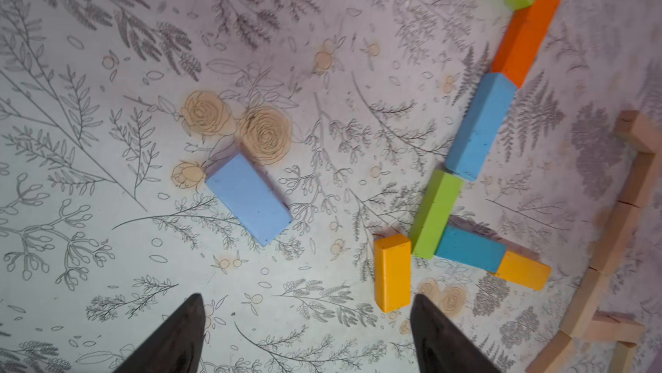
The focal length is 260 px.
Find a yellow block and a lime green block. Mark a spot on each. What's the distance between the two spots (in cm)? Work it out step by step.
Yellow block: pixel (392, 249), depth ~ 21.6 cm
Lime green block: pixel (445, 185), depth ~ 22.6 cm
Gap in the image plane ~ 7.1 cm
Depth gap = 22.6 - 21.6 = 1.0 cm
Distance = sqrt(gap in the image plane**2 + depth gap**2) = sqrt(7.1**2 + 1.0**2) = 7.2 cm
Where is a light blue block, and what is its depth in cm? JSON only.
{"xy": [463, 247], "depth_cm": 24.4}
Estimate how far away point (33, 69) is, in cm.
13.5
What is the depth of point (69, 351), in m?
0.165
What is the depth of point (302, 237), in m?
0.203
